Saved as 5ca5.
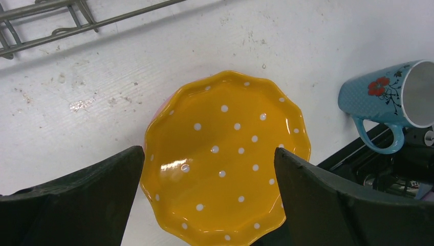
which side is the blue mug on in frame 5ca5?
right
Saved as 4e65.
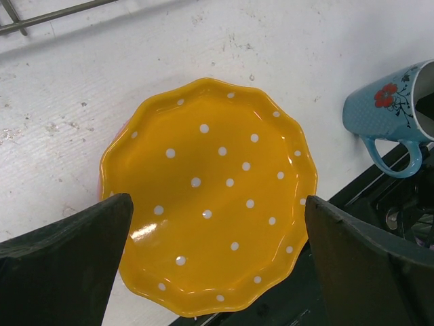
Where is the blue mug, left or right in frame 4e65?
right
